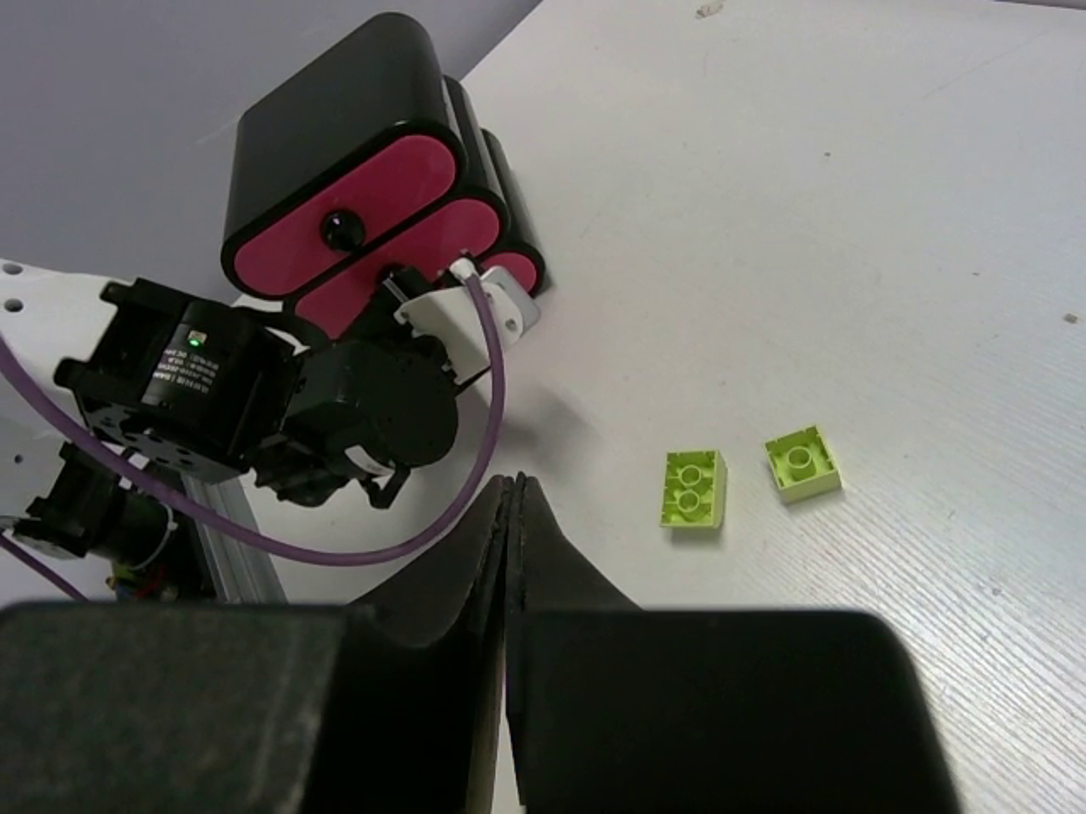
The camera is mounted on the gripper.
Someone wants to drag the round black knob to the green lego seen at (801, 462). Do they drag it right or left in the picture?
Right.
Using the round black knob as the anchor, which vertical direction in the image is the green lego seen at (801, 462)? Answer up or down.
Down.
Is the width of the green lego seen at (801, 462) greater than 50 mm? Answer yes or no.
No.
